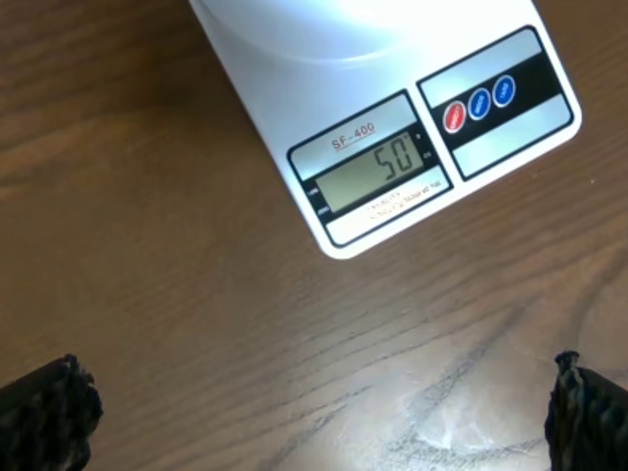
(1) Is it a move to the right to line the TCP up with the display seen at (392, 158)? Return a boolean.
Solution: true
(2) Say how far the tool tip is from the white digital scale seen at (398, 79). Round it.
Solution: about 19 cm
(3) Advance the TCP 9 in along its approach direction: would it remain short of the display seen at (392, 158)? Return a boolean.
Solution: false
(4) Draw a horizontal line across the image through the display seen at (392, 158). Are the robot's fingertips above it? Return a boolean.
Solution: false
